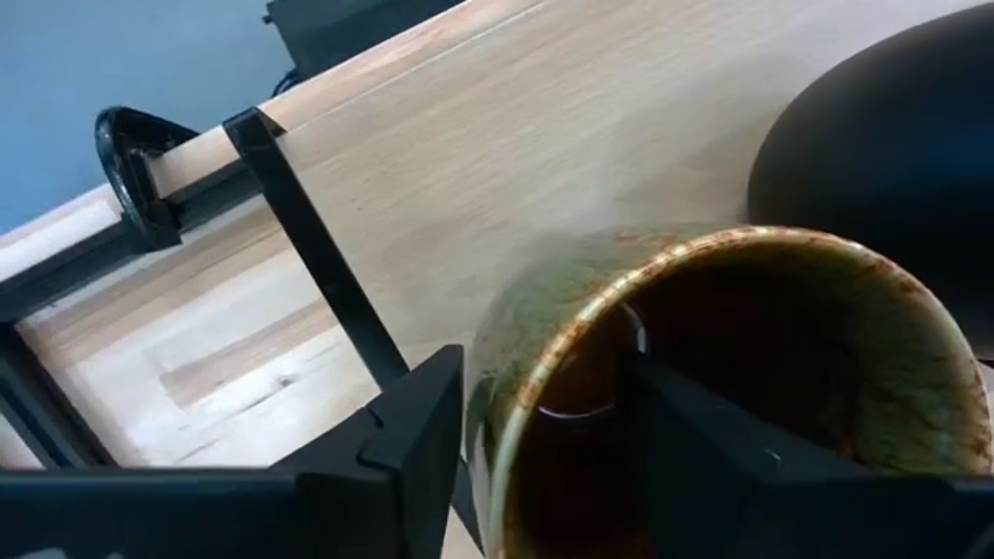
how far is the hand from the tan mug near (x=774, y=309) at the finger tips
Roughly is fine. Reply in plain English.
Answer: Distance is 75 mm.
